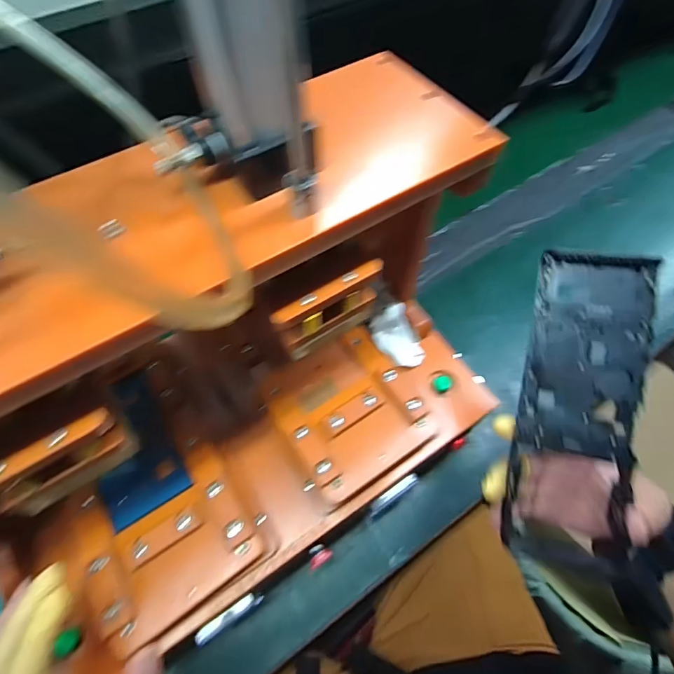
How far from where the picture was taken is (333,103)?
26.4 centimetres

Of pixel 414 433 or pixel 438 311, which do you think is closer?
pixel 414 433

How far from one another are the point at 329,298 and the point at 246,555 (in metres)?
0.221

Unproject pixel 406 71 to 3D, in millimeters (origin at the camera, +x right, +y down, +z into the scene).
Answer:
(47, -180, 276)

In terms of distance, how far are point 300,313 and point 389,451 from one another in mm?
175

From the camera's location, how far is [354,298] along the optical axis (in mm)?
268

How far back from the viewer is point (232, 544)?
1.025ft

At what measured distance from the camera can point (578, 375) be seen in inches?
11.80

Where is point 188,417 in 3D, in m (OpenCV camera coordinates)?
(-0.137, 0.075, 0.375)

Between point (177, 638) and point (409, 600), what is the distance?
0.383 meters

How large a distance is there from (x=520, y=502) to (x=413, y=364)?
158 mm

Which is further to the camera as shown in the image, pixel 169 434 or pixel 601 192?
pixel 601 192

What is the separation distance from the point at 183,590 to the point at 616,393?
1.153 ft

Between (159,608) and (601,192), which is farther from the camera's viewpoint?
(601,192)

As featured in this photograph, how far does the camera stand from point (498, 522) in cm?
30.5

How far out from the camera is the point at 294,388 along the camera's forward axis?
1.253 ft

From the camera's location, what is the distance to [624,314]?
29.2 centimetres

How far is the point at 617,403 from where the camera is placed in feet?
0.966

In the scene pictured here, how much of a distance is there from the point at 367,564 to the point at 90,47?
50.1cm

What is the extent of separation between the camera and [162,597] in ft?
0.997

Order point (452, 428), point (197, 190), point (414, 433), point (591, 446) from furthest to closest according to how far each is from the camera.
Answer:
point (452, 428) → point (414, 433) → point (591, 446) → point (197, 190)

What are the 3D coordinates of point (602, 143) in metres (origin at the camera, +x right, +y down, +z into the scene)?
(0.583, -0.423, 0.892)

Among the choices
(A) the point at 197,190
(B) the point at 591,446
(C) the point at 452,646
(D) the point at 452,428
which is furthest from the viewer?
(C) the point at 452,646
